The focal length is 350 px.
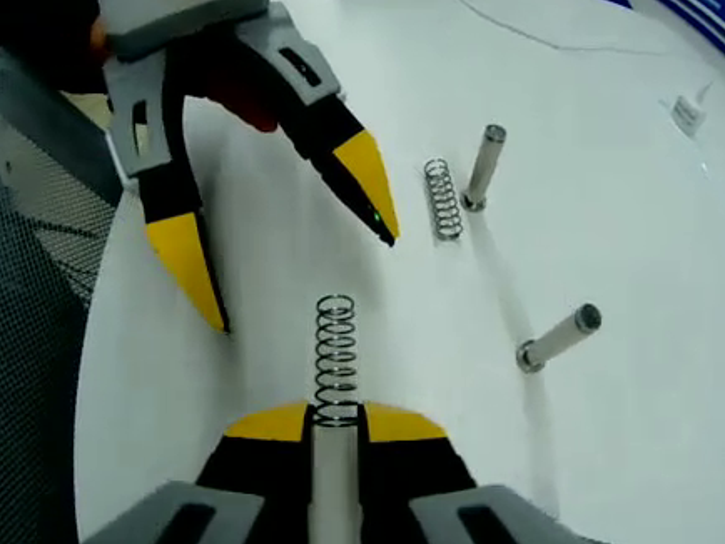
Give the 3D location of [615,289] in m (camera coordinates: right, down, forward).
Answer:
(0.159, 0.015, 0.179)

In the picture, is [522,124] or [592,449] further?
[522,124]

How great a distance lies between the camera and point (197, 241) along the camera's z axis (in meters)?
0.12

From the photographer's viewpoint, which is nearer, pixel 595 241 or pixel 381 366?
pixel 381 366

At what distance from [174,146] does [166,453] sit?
0.15m

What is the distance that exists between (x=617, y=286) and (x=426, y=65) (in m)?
0.25

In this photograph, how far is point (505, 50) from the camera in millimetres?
310

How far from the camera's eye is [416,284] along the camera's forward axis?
0.18 metres

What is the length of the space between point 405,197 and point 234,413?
154 millimetres

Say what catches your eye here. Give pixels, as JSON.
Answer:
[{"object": "spring", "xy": [334, 357]}]

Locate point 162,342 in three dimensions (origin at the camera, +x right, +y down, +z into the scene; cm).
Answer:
(-10.7, 4.1, 16.7)

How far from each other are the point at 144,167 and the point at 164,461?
0.459 ft

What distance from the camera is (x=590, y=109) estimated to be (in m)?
0.26

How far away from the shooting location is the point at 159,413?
14.9 cm

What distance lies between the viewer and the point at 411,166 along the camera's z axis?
223mm

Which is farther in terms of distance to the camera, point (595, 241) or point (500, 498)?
point (595, 241)

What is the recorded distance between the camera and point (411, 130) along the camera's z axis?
0.24 meters

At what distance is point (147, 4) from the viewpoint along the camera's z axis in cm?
8.6
